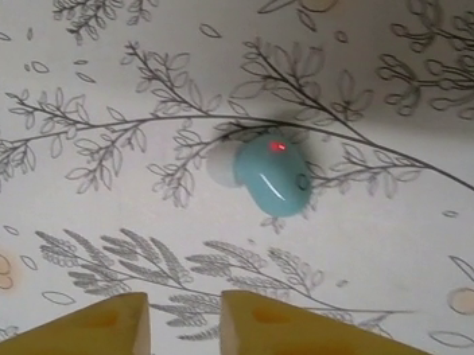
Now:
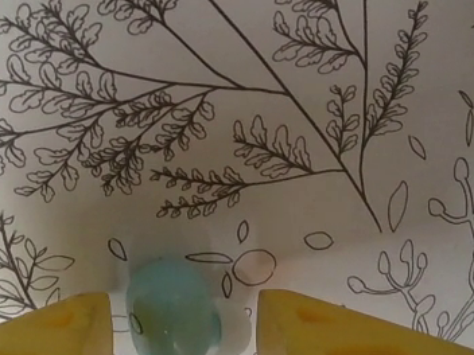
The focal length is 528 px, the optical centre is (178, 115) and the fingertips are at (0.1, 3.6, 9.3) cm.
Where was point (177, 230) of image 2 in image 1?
out of view
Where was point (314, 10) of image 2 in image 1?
out of view
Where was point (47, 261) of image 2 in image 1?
[173, 63]
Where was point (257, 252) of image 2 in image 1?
out of view
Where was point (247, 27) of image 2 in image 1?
out of view
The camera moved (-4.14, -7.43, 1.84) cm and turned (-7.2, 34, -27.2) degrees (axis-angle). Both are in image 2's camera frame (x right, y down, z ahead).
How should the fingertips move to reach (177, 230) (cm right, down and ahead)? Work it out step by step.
In image 1: out of view, so can't triangulate
Depth ≈ 9.8 cm
Right of the camera = (x − centre x) × depth / focal length = (177 − 178) × 9.8 / 528 = 0.0 cm
Down from the camera = (y − centre y) × depth / focal length = (230 − 115) × 9.8 / 528 = 2.1 cm
From the fingertips = (right, down, depth) − fingertips = (0.0, 2.1, 9.8) − (0.1, 3.6, 9.3) = (-0.1, -1.5, 0.5) cm
Would the fingertips close on that exact spot? maybe
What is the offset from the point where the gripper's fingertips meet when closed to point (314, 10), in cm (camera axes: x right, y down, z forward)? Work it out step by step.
In image 1: out of view, so can't triangulate
Depth ≈ 8.6 cm
Right of the camera = (x − centre x) × depth / focal length = (314 − 178) × 8.6 / 528 = 2.2 cm
Down from the camera = (y − centre y) × depth / focal length = (10 − 115) × 8.6 / 528 = -1.7 cm
From the fingertips = (right, down, depth) − fingertips = (2.2, -1.7, 8.6) − (0.1, 3.6, 9.3) = (2.1, -5.3, -0.7) cm
Would the fingertips close on that exact spot? no
